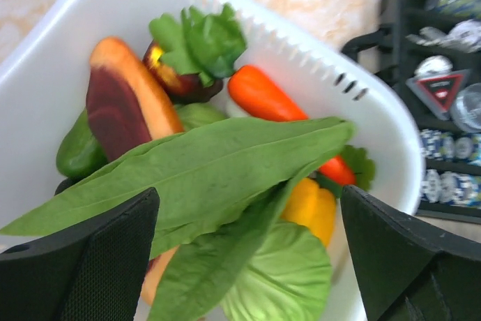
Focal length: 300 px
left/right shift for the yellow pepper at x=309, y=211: 2.3 inches to the right
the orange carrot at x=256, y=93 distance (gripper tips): 6.7 inches
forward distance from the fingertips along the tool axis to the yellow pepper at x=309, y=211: 2.9 inches
